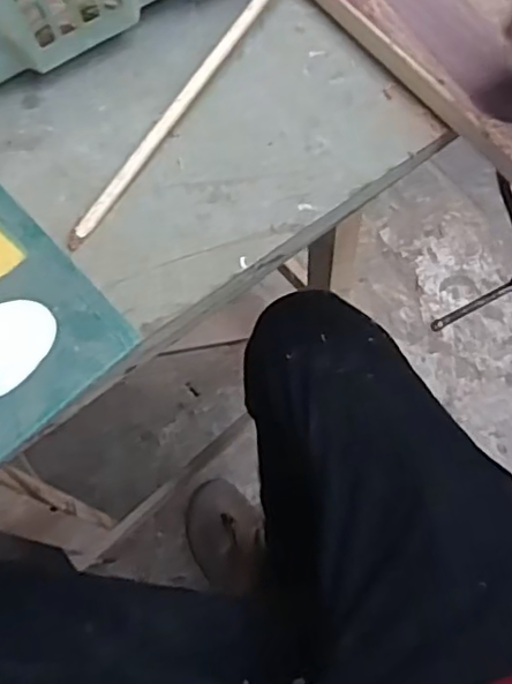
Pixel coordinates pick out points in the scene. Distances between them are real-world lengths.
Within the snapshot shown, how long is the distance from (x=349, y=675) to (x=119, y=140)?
377 mm

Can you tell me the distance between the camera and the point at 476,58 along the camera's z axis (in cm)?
37.4

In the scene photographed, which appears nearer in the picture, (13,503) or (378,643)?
(378,643)

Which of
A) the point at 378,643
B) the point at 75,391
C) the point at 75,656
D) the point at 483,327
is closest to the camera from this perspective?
the point at 75,391

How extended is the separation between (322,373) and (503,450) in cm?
63.7

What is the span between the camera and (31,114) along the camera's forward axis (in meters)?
0.406

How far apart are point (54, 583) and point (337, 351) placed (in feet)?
1.040

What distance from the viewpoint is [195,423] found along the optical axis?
1.123 metres

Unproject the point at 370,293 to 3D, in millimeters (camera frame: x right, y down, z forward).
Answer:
(202, -88, 1189)

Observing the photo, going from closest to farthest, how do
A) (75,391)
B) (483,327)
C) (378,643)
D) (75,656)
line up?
1. (75,391)
2. (378,643)
3. (75,656)
4. (483,327)

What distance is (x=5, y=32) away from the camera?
14.34 inches

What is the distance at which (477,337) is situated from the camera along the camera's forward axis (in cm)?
115.3

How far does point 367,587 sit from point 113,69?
15.47 inches

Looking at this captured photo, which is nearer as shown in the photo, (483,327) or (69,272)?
(69,272)

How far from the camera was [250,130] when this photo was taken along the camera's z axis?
393 mm

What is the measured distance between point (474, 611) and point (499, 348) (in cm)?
74.1

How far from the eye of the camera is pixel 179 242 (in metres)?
0.371

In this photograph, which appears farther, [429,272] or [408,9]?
[429,272]

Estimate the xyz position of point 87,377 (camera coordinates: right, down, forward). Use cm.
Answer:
(-8.2, 1.6, 33.8)

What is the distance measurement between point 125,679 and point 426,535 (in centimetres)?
25.1

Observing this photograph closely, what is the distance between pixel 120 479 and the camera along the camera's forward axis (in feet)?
3.627

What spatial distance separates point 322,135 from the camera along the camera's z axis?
0.388 meters

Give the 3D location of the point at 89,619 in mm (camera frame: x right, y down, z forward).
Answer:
(-138, 228, 596)
